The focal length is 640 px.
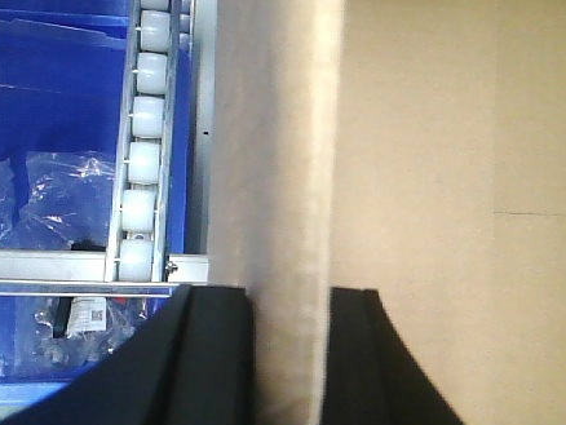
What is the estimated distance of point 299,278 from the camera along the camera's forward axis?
3.66 inches

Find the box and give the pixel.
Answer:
[278,101]

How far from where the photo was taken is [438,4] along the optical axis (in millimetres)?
340

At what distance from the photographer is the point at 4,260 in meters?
0.446

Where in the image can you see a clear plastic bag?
(47, 198)

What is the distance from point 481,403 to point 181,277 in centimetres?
20.4

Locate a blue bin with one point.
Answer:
(47, 76)

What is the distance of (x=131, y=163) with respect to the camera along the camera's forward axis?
1.520 ft

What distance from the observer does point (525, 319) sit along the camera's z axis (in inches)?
13.29

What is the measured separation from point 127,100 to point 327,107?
39.8 cm

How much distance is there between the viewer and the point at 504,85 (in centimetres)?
34.7

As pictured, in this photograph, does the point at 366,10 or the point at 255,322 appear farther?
the point at 366,10

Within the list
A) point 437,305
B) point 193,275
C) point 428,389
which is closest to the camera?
point 428,389

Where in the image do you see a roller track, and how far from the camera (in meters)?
[138,101], 0.477 meters

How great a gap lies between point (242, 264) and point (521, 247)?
260 millimetres

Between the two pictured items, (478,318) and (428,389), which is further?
(478,318)

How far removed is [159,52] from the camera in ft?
1.619

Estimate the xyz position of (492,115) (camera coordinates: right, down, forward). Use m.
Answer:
(0.112, -0.052, 0.343)

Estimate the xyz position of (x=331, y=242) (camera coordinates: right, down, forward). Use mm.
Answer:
(25, 15, 325)

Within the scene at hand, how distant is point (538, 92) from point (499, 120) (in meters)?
0.028

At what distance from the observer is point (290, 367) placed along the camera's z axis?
9.2 centimetres
